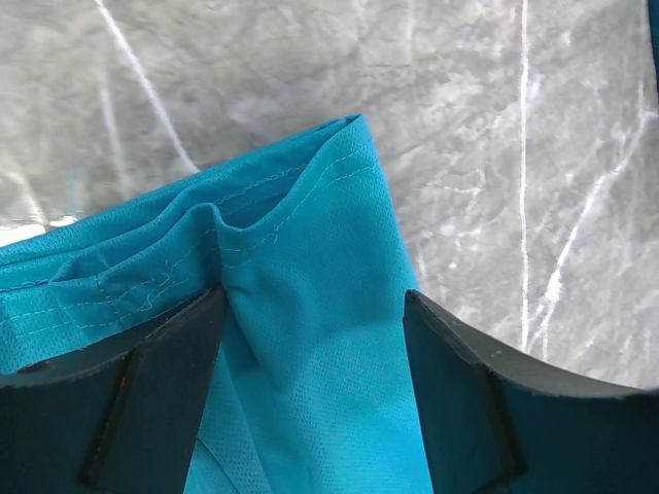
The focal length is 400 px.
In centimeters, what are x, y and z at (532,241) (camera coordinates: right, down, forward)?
(11.9, -0.5, 23.3)

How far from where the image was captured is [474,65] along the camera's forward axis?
0.652 feet

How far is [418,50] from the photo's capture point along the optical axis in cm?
18.3

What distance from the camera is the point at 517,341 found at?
237mm

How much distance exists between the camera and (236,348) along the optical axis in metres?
0.154

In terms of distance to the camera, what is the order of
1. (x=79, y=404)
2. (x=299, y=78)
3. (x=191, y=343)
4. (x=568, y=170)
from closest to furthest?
(x=79, y=404)
(x=191, y=343)
(x=299, y=78)
(x=568, y=170)

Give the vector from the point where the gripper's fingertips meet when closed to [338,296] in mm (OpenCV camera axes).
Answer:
(10, 1, 13)

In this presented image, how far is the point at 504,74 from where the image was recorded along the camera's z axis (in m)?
0.209

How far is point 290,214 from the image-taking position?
0.491ft

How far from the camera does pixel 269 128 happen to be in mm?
156

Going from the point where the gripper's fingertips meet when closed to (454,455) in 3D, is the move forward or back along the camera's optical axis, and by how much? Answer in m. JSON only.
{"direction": "back", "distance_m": 0.059}

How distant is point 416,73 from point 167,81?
109 mm

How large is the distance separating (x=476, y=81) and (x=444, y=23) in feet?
0.106

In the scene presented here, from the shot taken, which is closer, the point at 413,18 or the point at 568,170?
the point at 413,18

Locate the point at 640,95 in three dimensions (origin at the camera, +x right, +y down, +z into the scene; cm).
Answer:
(20.9, -10.3, 26.6)

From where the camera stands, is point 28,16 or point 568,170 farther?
point 568,170

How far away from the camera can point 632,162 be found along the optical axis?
0.890ft

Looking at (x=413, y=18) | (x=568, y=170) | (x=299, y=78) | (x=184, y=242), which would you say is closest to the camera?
(x=184, y=242)

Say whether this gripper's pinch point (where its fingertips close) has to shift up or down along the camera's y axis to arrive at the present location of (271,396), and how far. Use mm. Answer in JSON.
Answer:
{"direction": "down", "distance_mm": 40}

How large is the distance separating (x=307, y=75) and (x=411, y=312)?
0.330 feet

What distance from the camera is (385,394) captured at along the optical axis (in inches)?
6.93

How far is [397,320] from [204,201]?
0.303 feet

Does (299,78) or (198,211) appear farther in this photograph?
(299,78)

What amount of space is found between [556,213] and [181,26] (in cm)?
22.1

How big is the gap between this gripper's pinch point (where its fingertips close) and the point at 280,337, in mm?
20

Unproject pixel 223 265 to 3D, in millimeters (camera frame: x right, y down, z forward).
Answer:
(-37, 5, 143)

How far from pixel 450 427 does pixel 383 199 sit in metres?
0.091
